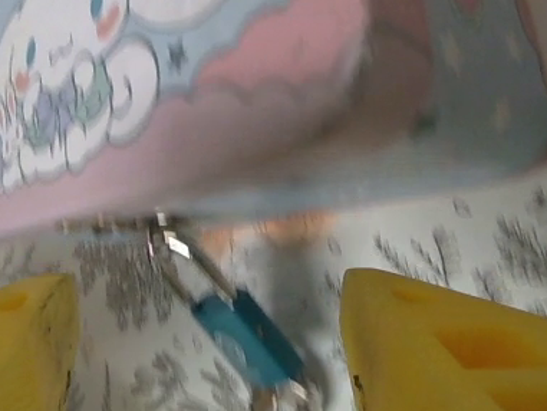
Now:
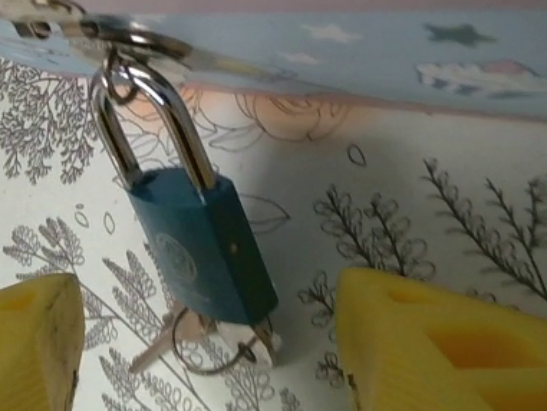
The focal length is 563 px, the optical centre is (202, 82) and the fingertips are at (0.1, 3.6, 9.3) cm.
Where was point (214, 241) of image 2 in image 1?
[248, 331]
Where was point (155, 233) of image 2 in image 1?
[212, 336]
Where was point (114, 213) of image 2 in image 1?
[198, 335]
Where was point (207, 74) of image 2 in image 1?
[219, 220]
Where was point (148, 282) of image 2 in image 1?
[231, 378]
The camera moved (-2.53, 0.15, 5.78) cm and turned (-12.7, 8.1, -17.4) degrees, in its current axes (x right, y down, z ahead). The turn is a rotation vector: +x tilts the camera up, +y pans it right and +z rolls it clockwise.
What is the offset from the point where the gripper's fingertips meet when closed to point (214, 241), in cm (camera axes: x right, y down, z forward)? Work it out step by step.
Same point in image 1: (248, 331)
Lens distortion: small
Without the rotation = (248, 331) rotated by (12.7, -8.1, 17.4) degrees = (115, 186)
Parallax in x = 115 − 214 = -99 px
Pixels from centre = 115 − 202 = -87 px
Depth = (focal length × move right − pixels from centre × move ahead) / parallax = (563 × (-2.53) − (-87) × 5.78) / (-99) = (-1424.39 − (-502.86)) / (-99) = -921.53 / (-99) = 9.3 cm
Right of the camera = (x − centre x) × depth / focal length = (214 − 202) × 9.3 / 563 = 0.2 cm
Down from the camera = (y − centre y) × depth / focal length = (241 − 82) × 9.3 / 563 = 2.6 cm
Offset = (right, down, depth) − fingertips = (0.2, 2.6, 9.3) − (0.1, 3.6, 9.3) = (0.1, -1.0, 0.0) cm
Between the fingers? yes
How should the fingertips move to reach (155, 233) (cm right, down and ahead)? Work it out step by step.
Same point in image 1: (212, 336)
Lens distortion: small
Without the rotation = (212, 336) rotated by (12.7, -8.1, 17.4) degrees = (81, 182)
Parallax in x = 81 − 155 = -74 px
Pixels from centre = 81 − 202 = -121 px
Depth = (focal length × move right − pixels from centre × move ahead) / parallax = (563 × (-2.53) − (-121) × 5.78) / (-74) = (-1424.39 − (-699.38)) / (-74) = -725.01 / (-74) = 9.8 cm
Right of the camera = (x − centre x) × depth / focal length = (155 − 202) × 9.8 / 563 = -0.8 cm
Down from the camera = (y − centre y) × depth / focal length = (233 − 82) × 9.8 / 563 = 2.6 cm
Offset = (right, down, depth) − fingertips = (-0.8, 2.6, 9.8) − (0.1, 3.6, 9.3) = (-0.9, -1.0, 0.5) cm
Between the fingers? maybe
